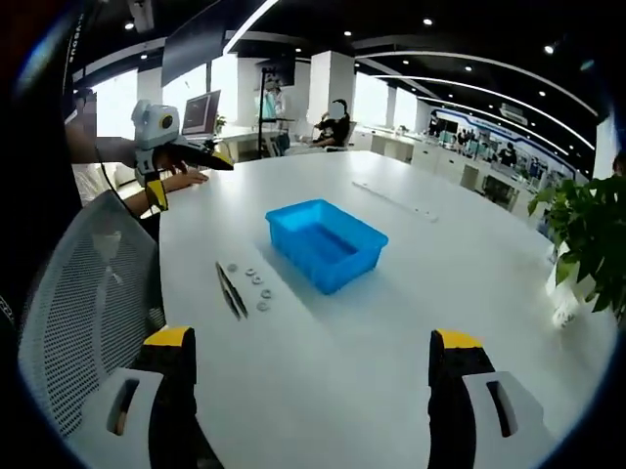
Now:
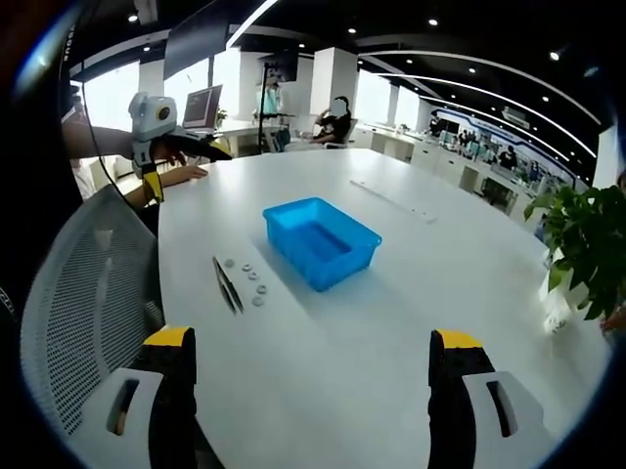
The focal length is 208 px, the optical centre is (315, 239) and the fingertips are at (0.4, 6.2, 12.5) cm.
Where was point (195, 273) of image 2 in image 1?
[197, 278]
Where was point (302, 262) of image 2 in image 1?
[307, 264]
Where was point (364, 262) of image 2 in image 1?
[370, 263]
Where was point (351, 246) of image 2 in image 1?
[357, 248]
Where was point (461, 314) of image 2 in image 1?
[465, 312]
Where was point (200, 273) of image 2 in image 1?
[202, 278]
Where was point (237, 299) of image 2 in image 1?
[241, 305]
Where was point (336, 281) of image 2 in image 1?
[344, 283]
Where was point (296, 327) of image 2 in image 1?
[302, 331]
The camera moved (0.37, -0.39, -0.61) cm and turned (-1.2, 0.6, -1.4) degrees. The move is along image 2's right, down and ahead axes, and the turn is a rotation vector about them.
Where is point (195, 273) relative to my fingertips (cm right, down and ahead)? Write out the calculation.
Same point in image 1: (197, 278)
Lens distortion: too large to triangulate
Estimated depth: about 27.6 cm
Right of the camera: about -18.3 cm
Down from the camera: about 5.1 cm
From the fingertips = (right, down, depth) - fingertips = (-18.3, 5.1, 27.6) - (0.4, 6.2, 12.5) = (-18.7, -1.1, 15.1) cm
Between the fingers? no
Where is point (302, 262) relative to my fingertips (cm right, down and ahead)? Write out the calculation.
Same point in image 1: (307, 264)
Lens distortion: small
Without the rotation = (307, 264) rotated by (1.2, -0.6, 1.4) degrees = (304, 259)
Parallax in y = 259 - 262 = -3 px, too small to triangulate
Estimated depth: about 28.3 cm
Right of the camera = (x - centre x) * depth / focal length = (302 - 315) * 28.3 / 208 = -1.8 cm
Down from the camera = (y - centre y) * depth / focal length = (262 - 239) * 28.3 / 208 = 3.1 cm
From the fingertips = (right, down, depth) - fingertips = (-1.8, 3.1, 28.3) - (0.4, 6.2, 12.5) = (-2.2, -3.1, 15.8) cm
Between the fingers? no
